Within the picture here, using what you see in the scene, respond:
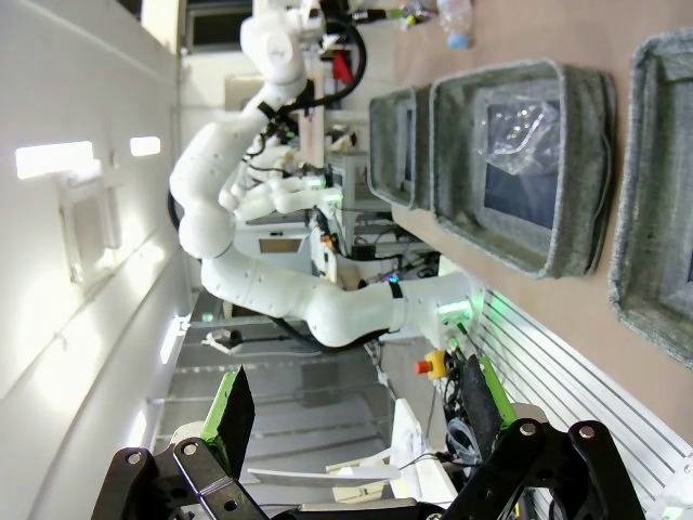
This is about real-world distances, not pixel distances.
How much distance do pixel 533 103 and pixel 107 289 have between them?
129.48 inches

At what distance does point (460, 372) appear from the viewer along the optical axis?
958 millimetres

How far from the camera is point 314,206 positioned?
2.632m

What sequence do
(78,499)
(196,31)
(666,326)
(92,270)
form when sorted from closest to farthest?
(666,326), (78,499), (92,270), (196,31)

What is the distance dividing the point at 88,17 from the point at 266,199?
218.9cm

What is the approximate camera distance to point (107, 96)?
9.234 feet

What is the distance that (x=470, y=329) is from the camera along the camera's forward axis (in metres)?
0.930

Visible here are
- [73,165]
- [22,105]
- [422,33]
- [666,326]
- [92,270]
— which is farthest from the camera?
[92,270]

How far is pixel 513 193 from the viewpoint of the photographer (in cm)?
50.3

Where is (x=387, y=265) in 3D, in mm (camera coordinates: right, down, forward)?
(283, -24, 2681)

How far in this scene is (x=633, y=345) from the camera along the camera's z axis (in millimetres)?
314

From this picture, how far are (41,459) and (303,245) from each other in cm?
285.4

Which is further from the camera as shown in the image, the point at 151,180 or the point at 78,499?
the point at 151,180

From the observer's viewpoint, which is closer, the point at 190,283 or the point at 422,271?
the point at 422,271

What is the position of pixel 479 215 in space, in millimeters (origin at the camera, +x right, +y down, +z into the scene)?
(207, -84, 590)

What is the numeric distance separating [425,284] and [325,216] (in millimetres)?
1750

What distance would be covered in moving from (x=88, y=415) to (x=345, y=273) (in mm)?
2095

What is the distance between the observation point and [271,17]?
70.2 cm

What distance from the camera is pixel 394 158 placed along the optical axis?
91.5 centimetres

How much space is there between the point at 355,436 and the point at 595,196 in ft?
12.750

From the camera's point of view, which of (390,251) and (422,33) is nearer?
(422,33)

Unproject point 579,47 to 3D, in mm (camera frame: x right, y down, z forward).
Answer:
(259, -245, 335)

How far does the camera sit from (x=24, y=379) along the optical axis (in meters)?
1.596
